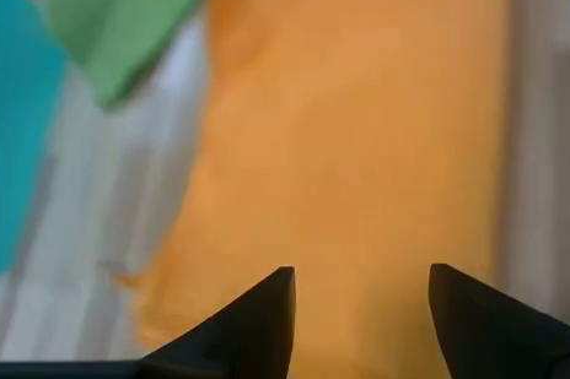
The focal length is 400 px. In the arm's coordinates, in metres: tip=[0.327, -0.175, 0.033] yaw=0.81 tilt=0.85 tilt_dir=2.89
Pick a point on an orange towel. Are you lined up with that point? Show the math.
Orange towel: at (345, 178)
Where the gripper would land if lowered vertically: (409, 302)
Error right in the image ~ -0.022 m
Error up in the image ~ 0.055 m
Image right, in the arm's axes = (cos(yaw), sin(yaw)) = (cos(0.81), sin(0.81)) = (0.689, 0.724)
Image up, in the arm's axes = (-sin(yaw), cos(yaw)) = (-0.724, 0.689)
Move = error right * image right + error up * image up = -0.022 * (0.689, 0.724) + 0.055 * (-0.724, 0.689) = (-0.055, 0.022) m
Target = tip + move = (0.327, -0.175) + (-0.055, 0.022) = (0.272, -0.153) m
Length of the move = sqrt((-0.055)**2 + 0.022**2) = 0.059 m
Lined up (within 0.02 m)? 0.059 >= 0.02, so no
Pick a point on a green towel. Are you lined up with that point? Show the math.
Green towel: at (113, 25)
Where the gripper would land if lowered vertically: (409, 302)
Error right in the image ~ -0.233 m
Error up in the image ~ 0.249 m
Image right, in the arm's axes = (cos(yaw), sin(yaw)) = (cos(0.81), sin(0.81)) = (0.689, 0.724)
Image up, in the arm's axes = (-sin(yaw), cos(yaw)) = (-0.724, 0.689)
Move = error right * image right + error up * image up = -0.233 * (0.689, 0.724) + 0.249 * (-0.724, 0.689) = (-0.341, 0.003) m
Target = tip + move = (0.327, -0.175) + (-0.341, 0.003) = (-0.014, -0.172) m
Length of the move = sqrt((-0.341)**2 + 0.003**2) = 0.341 m
Lined up (within 0.02 m)? 0.341 >= 0.02, so no
